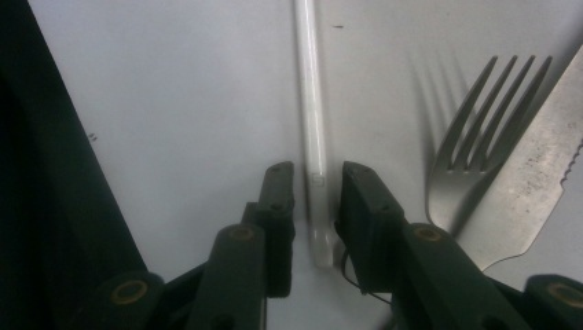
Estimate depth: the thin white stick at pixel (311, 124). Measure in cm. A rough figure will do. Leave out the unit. 11
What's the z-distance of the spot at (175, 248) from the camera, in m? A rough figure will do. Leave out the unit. 0.11
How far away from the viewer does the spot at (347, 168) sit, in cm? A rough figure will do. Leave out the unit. 10
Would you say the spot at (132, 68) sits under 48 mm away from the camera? nope
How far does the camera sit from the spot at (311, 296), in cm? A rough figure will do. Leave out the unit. 11
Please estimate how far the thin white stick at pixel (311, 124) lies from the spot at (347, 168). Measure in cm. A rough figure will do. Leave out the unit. 2
